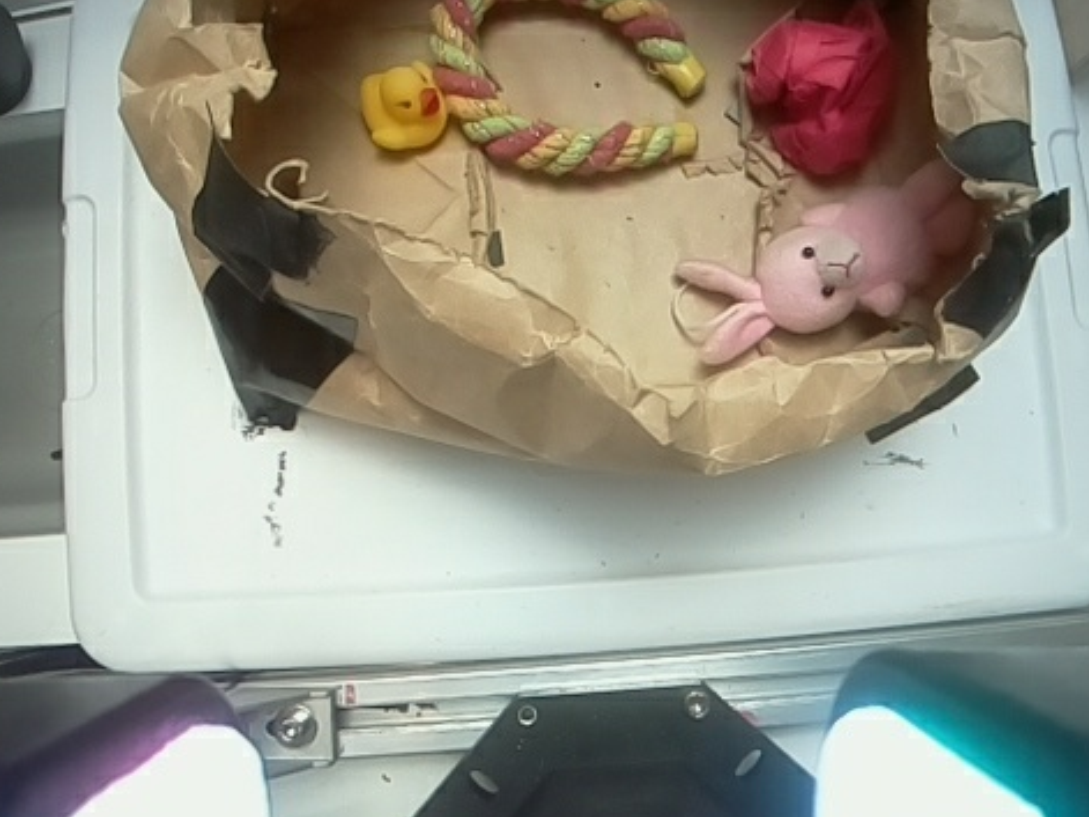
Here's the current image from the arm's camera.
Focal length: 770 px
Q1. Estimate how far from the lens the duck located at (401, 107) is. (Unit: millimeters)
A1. 275 mm

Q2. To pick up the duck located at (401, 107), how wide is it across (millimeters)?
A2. 32 mm

